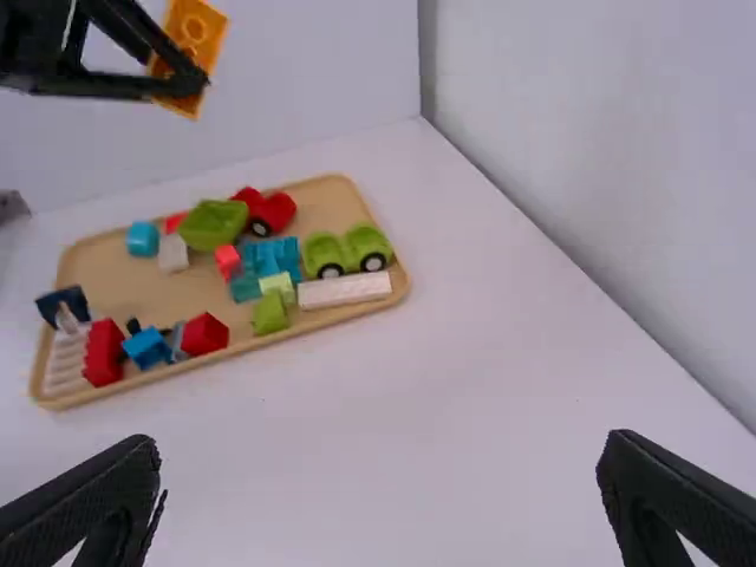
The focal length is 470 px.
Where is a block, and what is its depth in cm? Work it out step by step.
Position in the image: (358, 288)
Opposite edges: (298, 297), (390, 283)
Apparent size = √((390 - 298)² + (297 - 283)²) = 93 px
Actual size ≈ 9.6 cm
Depth = focal length · actual size / apparent size = 470 · 9.6 / 93 = 48.5 cm
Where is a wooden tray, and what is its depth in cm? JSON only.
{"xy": [124, 286], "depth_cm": 53.2}
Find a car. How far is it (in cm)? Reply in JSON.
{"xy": [272, 212], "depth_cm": 56.5}
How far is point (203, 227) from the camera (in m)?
0.543
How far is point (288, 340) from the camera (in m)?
0.458
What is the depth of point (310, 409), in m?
0.401
